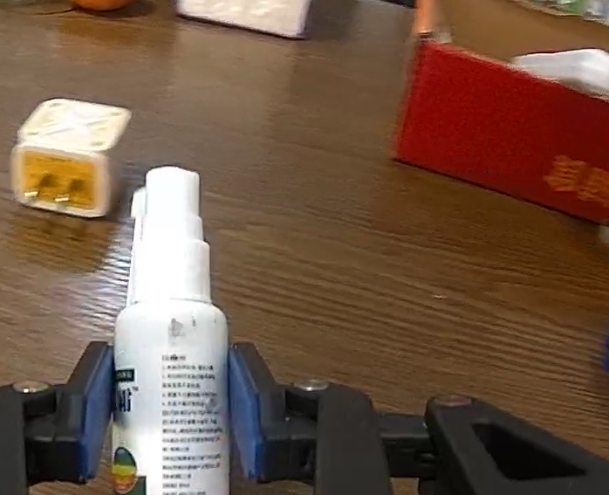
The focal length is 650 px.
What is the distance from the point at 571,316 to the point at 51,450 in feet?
0.804

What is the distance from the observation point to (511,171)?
34.3 centimetres

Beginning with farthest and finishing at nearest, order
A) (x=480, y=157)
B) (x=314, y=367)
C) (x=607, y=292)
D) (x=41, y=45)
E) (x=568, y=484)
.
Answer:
(x=41, y=45), (x=480, y=157), (x=607, y=292), (x=314, y=367), (x=568, y=484)

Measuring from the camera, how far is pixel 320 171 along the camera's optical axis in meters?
0.332

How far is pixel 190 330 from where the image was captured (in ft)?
0.438

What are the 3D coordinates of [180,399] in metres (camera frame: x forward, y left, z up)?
(0.127, 0.024, -0.031)

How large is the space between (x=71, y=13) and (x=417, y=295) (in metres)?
0.349

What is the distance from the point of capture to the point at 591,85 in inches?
10.30

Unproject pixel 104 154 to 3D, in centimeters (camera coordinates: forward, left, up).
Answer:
(24.4, 7.7, 3.6)

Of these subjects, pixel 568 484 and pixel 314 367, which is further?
pixel 314 367

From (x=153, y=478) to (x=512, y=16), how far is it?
0.495 meters

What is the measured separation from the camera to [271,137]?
350 millimetres

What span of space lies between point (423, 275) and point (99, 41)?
276mm

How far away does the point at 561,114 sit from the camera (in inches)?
12.41

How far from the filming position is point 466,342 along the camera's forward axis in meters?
0.251

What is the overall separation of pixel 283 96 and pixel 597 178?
7.63 inches

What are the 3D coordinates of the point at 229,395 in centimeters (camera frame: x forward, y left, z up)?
(13.5, 1.5, -3.1)

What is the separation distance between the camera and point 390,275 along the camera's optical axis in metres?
0.275

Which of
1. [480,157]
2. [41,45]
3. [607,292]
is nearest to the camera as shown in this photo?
[607,292]

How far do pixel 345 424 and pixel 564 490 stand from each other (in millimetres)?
35

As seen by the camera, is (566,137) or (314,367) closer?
(314,367)

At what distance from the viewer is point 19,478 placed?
2.83 inches

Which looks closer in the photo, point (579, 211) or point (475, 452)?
point (475, 452)
